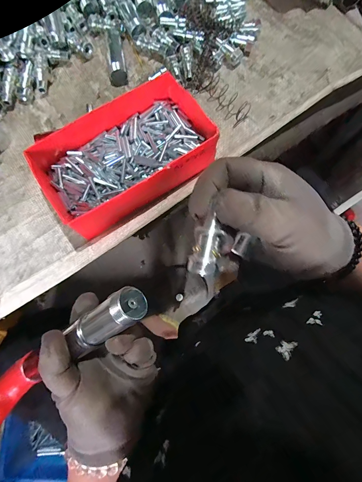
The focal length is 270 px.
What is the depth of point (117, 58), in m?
0.36
